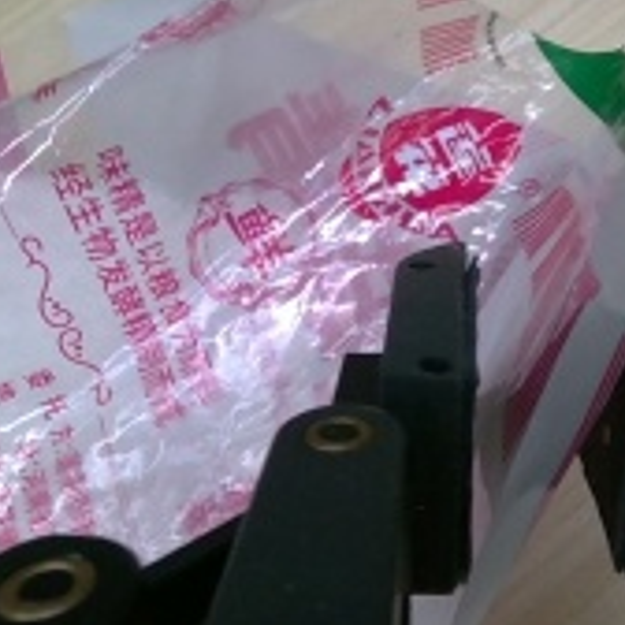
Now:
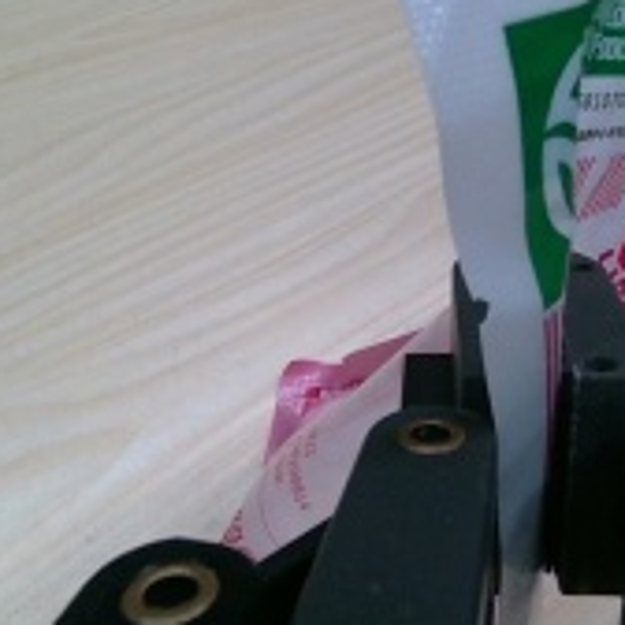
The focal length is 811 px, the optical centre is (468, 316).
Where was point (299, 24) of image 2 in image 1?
out of view
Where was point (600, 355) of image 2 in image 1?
on the gripper
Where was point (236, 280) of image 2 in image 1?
out of view
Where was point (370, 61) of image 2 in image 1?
out of view
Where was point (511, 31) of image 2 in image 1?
moved
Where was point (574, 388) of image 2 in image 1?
on the gripper
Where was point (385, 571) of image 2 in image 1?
on the gripper
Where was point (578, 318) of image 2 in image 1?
on the gripper
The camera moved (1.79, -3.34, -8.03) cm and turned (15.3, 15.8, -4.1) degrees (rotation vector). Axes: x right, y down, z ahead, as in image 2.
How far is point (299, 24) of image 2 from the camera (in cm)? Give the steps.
Match in image 1: out of view, so can't triangulate
Depth: about 39.2 cm
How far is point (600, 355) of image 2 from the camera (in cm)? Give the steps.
Match in image 1: it moves with the camera, so can't triangulate
Depth: about 8.5 cm
